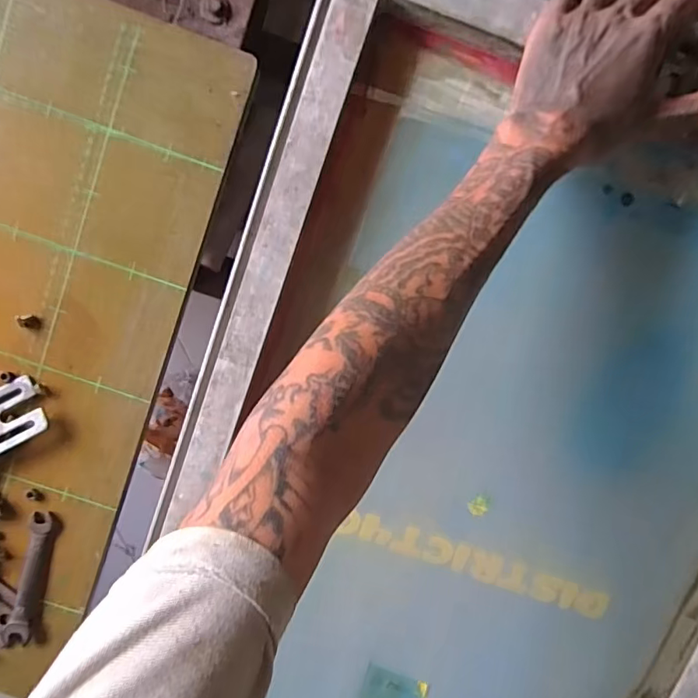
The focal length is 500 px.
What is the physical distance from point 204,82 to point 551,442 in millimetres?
410

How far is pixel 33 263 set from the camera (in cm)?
41.2

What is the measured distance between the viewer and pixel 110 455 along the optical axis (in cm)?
41.8

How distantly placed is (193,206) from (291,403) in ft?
0.86

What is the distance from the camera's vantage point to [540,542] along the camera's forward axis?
43.7 centimetres

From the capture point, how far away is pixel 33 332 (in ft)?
1.35

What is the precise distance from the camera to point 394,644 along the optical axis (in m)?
0.43

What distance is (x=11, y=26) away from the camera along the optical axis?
41.5cm

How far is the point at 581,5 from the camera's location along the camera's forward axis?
0.37 meters

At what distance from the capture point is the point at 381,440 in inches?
10.32

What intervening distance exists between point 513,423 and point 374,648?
23.8 cm

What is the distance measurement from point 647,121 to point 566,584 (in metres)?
0.36

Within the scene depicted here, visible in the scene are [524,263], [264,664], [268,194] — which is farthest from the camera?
[524,263]

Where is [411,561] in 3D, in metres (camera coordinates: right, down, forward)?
(0.054, 0.190, 0.433)

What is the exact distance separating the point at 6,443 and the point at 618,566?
21.10 inches

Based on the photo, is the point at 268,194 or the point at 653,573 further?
the point at 653,573

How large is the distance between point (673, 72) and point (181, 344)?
0.42 meters

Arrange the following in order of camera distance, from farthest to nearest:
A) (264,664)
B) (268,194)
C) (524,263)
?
(524,263) > (268,194) > (264,664)

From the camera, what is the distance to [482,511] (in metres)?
0.43

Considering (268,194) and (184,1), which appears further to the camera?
(184,1)

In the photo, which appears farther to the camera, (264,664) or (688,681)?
(688,681)

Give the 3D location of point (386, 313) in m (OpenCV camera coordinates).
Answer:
(0.018, -0.016, 0.262)

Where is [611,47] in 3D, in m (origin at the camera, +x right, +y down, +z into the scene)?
(0.162, -0.185, 0.359)
